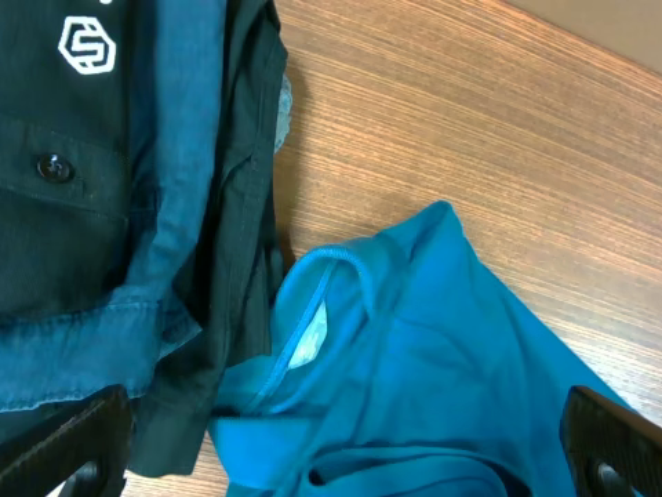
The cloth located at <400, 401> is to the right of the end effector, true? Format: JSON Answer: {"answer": true}
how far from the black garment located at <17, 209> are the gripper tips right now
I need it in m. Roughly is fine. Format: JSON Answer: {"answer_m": 0.15}
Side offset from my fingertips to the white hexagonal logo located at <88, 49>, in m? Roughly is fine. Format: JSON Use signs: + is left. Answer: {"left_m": 0.11}
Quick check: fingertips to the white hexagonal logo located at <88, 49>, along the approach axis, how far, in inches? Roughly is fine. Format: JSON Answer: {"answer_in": 5}
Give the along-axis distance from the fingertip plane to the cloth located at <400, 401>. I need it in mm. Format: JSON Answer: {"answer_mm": 152}
